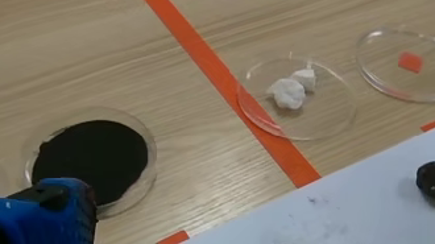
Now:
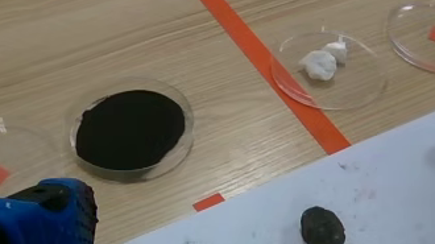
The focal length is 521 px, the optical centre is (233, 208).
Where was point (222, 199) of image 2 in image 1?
[186, 237]
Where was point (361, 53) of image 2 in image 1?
[330, 80]
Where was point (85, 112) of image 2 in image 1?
[42, 145]
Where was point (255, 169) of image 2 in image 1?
[221, 204]
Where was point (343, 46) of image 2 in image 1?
[311, 74]
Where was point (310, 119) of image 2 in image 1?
[278, 150]
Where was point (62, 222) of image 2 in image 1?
on the gripper
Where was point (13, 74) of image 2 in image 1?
out of view
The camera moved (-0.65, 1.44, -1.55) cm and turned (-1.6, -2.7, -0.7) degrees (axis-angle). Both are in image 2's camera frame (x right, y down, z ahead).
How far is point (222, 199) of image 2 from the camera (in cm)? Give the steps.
In image 1: (186, 237)
Lens distortion: small
Without the rotation = (186, 237) rotated by (1.6, 2.7, 0.7) degrees = (210, 222)
Disparity in y = 222 - 199 = 23 px
Pixels from centre = 222 - 208 = 14 px
Depth = (focal length · move down - pixels from centre · move ahead) / disparity = (521 · 1.44 - 14 · (-1.55)) / 23 = (750.24 - (-21.7)) / 23 = 771.94 / 23 = 33.6 cm
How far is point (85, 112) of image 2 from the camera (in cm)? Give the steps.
In image 1: (42, 145)
Lens distortion: small
Without the rotation = (42, 145) rotated by (1.6, 2.7, 0.7) degrees = (70, 129)
Disparity in y = 129 - 112 = 17 px
Pixels from centre = 129 - 208 = -79 px
Depth = (focal length · move down - pixels from centre · move ahead) / disparity = (521 · 1.44 - (-79) · (-1.55)) / 17 = (750.24 - 122.45) / 17 = 627.79 / 17 = 36.9 cm
